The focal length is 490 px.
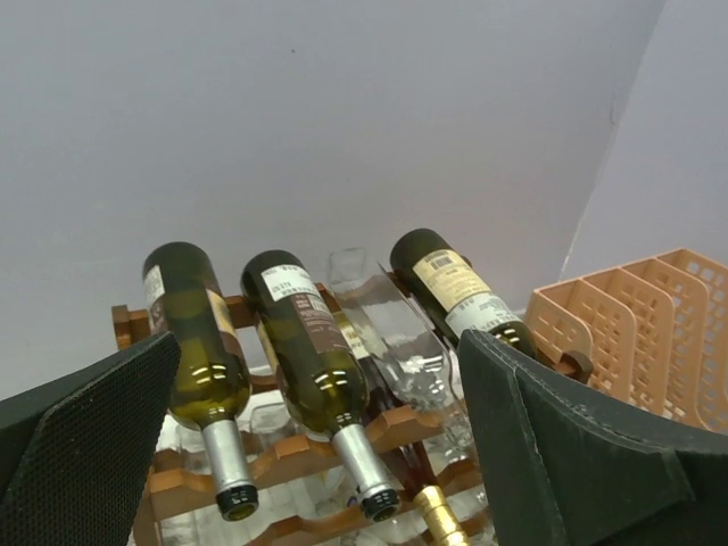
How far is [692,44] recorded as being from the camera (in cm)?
79.1

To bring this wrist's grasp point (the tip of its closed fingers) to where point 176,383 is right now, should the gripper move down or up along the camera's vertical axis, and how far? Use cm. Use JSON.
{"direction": "down", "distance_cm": 6.9}

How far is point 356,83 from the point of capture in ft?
2.115

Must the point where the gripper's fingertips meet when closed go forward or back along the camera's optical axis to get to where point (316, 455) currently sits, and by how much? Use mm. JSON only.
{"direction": "forward", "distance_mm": 236}

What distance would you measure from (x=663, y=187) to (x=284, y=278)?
71.1 cm

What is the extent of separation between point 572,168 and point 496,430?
0.904 m

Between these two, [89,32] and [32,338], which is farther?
[32,338]

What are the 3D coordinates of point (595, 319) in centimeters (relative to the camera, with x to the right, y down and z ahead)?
(28.8, 5.8, 62.4)

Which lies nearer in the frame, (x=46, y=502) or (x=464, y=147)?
(x=46, y=502)

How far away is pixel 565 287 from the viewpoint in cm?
62.5

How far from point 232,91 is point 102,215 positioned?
0.218 metres

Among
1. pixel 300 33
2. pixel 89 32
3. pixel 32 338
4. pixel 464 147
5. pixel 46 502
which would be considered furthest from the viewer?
pixel 464 147

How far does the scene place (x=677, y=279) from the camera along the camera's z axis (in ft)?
2.264

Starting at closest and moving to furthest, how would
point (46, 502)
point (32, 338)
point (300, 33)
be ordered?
1. point (46, 502)
2. point (300, 33)
3. point (32, 338)

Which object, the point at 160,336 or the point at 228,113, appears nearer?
the point at 160,336

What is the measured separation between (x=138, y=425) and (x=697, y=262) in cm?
82.2

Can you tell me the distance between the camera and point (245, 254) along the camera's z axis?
70.2cm

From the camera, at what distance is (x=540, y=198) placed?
92.2 centimetres

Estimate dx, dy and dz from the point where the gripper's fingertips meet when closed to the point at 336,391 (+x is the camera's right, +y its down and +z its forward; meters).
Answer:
(-0.009, 0.077, 0.253)

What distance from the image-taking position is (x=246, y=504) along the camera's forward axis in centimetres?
33.4

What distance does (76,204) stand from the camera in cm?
56.5

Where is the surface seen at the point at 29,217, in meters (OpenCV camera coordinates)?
(-0.388, -0.064, 0.548)

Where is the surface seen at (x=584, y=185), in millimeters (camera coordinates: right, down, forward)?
(418, -166, 957)

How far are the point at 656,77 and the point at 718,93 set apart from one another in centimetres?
10.5

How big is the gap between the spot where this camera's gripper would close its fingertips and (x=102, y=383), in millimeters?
64

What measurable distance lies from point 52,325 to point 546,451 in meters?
0.697

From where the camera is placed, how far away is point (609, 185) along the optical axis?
94.9 cm
